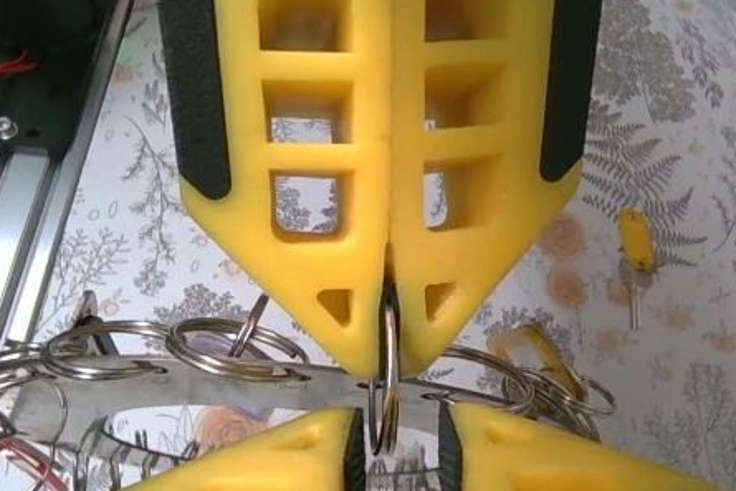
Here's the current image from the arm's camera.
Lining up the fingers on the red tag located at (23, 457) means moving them 18 centimetres to the left and 18 centimetres down.
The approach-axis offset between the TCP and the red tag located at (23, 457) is 16 centimetres.
